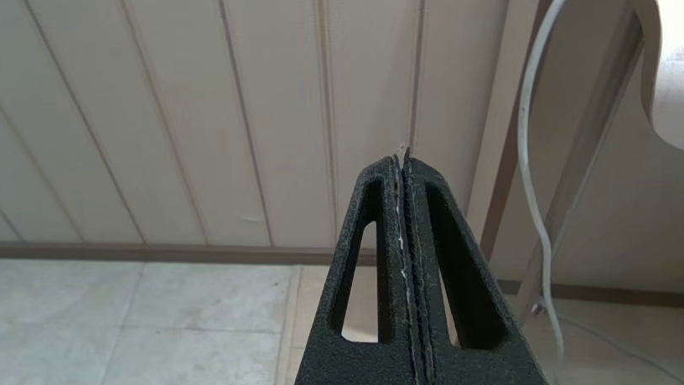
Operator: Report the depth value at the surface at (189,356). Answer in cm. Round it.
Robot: 87
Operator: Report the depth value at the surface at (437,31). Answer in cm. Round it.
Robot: 64
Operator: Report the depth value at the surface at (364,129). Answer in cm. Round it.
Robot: 76
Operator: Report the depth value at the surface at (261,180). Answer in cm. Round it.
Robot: 84
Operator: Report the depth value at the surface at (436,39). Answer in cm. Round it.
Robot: 65
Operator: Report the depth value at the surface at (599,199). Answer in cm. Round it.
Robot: 78
